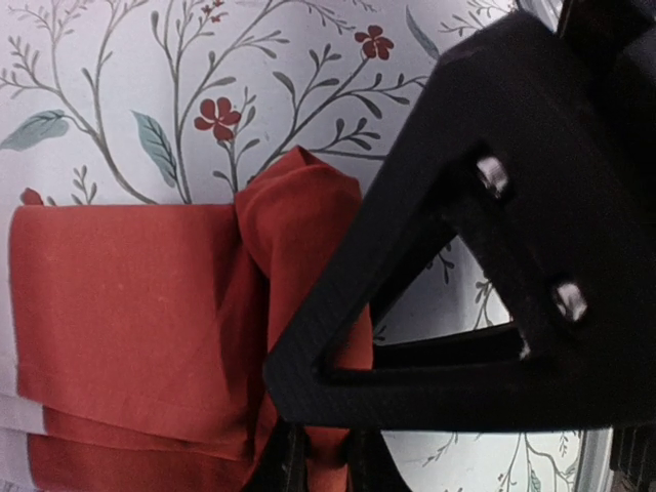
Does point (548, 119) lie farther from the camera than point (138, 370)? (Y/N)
N
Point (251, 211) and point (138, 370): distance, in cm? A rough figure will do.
6 cm
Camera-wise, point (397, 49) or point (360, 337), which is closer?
Point (360, 337)
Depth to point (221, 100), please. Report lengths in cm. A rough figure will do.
11 cm
